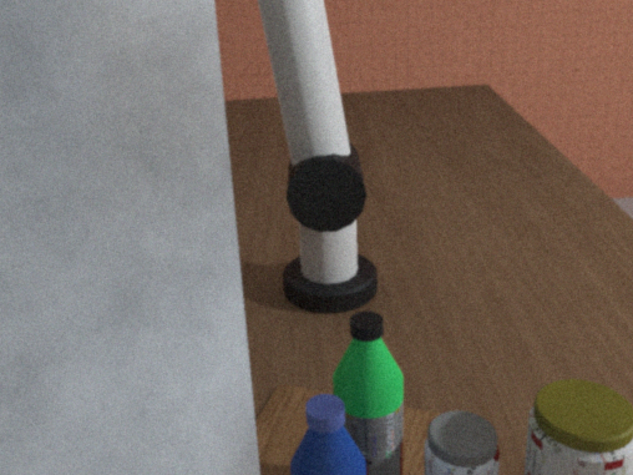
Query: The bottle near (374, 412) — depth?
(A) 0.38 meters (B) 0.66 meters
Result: (B)
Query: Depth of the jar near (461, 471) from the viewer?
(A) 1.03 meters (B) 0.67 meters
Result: (B)
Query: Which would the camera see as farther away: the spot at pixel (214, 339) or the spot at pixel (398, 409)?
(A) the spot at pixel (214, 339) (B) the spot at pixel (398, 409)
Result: (B)
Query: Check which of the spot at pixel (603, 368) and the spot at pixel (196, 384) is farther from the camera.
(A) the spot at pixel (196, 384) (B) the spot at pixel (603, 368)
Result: (B)
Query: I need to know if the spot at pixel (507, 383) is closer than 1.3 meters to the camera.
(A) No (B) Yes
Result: (B)
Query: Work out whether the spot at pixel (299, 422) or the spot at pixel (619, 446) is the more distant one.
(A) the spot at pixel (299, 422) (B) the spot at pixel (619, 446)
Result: (A)
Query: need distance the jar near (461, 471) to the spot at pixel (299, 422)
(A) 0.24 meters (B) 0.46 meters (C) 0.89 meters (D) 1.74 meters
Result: (A)
